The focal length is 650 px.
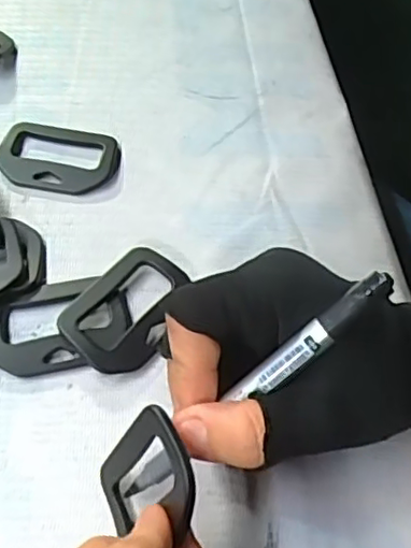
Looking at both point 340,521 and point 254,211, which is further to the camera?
point 254,211

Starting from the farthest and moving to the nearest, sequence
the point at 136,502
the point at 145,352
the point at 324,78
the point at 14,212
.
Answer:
the point at 324,78 > the point at 14,212 > the point at 145,352 > the point at 136,502

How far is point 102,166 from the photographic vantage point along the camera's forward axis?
13.14 inches

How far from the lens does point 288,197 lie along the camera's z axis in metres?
0.34

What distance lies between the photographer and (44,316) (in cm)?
29.2

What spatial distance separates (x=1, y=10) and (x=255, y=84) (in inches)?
6.69

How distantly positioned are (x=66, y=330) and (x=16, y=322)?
0.087 ft

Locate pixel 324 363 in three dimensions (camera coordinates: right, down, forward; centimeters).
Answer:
(3.9, 2.9, 22.2)

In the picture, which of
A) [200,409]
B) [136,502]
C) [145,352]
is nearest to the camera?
[200,409]

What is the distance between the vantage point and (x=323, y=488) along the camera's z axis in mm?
267

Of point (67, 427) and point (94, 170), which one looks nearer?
point (67, 427)

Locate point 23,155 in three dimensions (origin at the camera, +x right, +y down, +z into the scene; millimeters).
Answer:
(-98, -64, 341)

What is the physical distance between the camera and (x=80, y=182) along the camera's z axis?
329 millimetres

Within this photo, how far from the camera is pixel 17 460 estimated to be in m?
0.26

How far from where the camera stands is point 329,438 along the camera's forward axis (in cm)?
22.9

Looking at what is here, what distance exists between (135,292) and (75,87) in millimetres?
137

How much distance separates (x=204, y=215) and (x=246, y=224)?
0.02 metres

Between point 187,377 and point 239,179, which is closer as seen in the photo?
point 187,377

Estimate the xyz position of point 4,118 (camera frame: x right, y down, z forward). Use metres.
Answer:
(-0.111, -0.086, 0.347)

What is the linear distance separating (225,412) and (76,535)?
0.261 ft

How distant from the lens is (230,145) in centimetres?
35.6

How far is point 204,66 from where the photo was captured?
1.262ft

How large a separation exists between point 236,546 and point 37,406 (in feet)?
0.31
